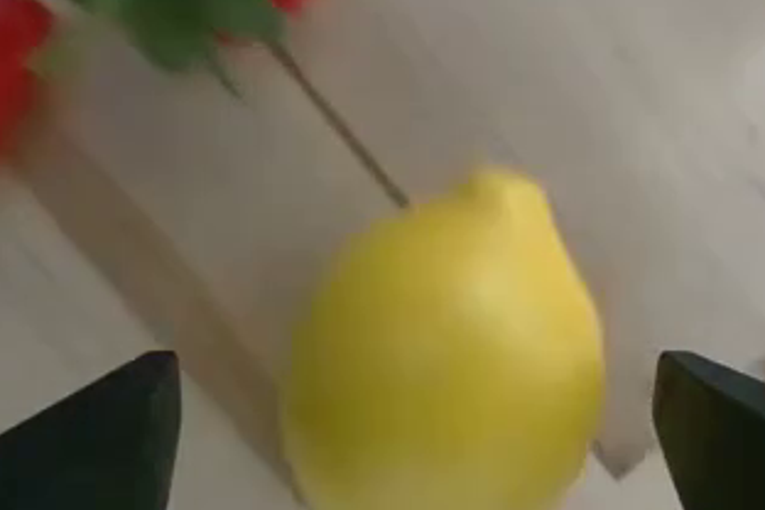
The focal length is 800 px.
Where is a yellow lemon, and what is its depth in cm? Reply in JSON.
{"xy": [445, 391], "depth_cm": 10.7}
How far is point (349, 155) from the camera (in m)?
0.130
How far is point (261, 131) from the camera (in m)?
0.128
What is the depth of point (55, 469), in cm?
7.0
